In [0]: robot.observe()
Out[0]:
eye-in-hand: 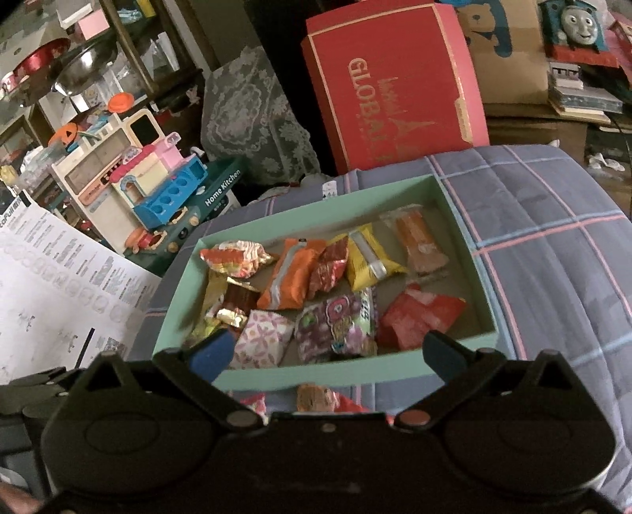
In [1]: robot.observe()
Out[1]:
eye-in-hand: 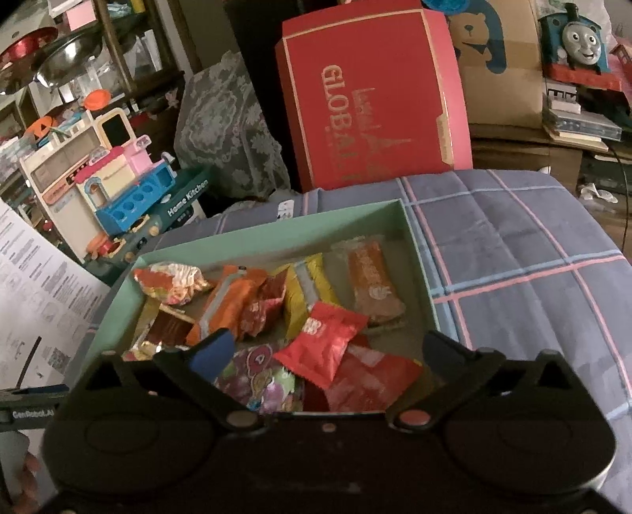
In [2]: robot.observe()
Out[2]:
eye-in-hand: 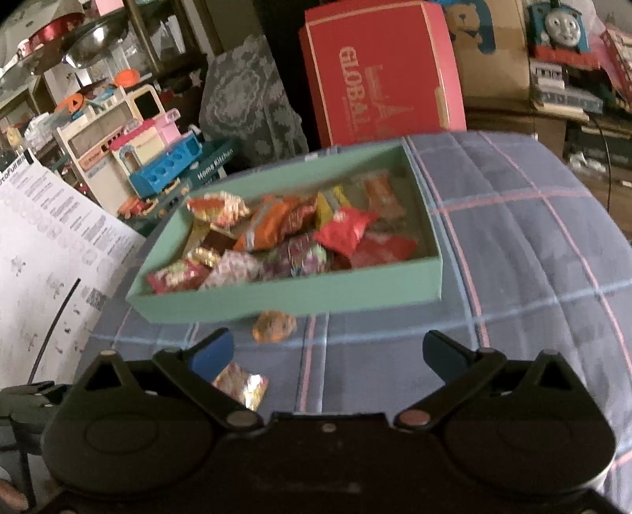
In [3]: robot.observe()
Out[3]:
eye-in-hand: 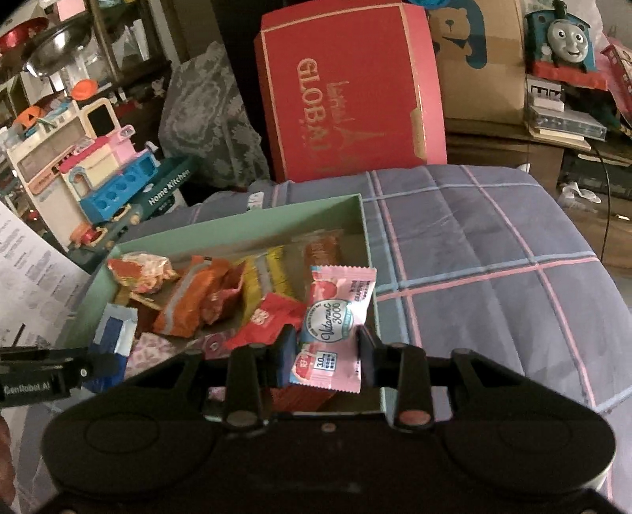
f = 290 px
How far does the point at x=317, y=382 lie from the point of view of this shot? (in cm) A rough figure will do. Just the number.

13

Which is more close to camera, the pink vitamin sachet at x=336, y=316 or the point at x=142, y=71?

pink vitamin sachet at x=336, y=316

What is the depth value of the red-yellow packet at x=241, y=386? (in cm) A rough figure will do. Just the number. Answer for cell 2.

25

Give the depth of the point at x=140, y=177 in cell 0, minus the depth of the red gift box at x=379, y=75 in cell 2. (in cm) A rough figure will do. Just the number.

24

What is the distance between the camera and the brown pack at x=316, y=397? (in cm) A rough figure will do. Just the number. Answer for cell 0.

25

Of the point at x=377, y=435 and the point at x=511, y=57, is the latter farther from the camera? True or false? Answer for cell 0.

true

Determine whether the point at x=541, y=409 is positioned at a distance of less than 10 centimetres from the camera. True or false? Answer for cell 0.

true

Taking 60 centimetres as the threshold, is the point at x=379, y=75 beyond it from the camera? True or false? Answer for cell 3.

false

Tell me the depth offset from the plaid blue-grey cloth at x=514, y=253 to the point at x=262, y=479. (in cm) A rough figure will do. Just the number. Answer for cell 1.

-24

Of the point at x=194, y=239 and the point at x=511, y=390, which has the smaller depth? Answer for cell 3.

point at x=511, y=390

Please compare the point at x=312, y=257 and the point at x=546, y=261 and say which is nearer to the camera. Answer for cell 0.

point at x=546, y=261

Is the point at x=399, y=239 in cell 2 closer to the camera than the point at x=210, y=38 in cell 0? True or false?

true

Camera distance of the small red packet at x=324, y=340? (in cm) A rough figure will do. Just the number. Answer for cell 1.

22

